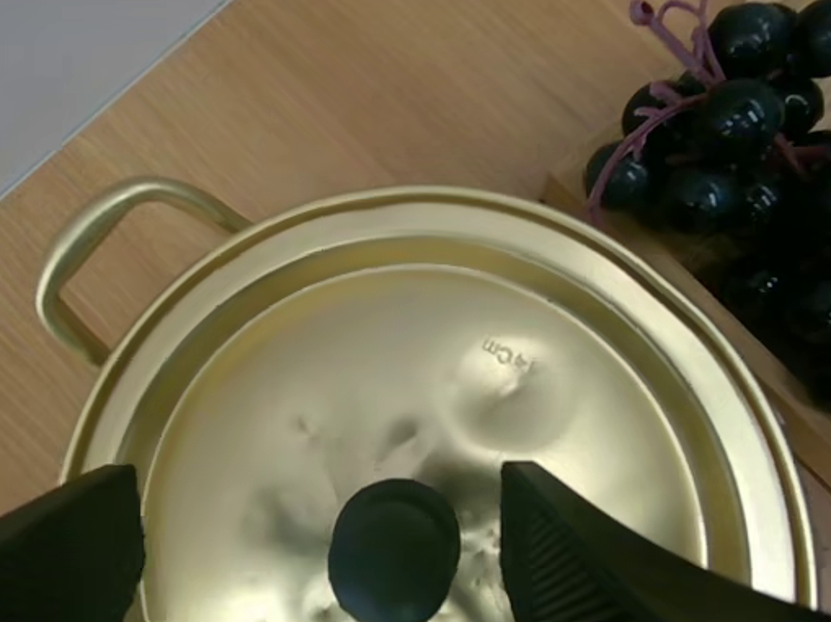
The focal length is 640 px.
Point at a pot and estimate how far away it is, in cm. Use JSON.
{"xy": [428, 333], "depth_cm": 15.3}
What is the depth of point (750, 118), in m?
0.155
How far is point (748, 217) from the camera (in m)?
0.171
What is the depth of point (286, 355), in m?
0.157
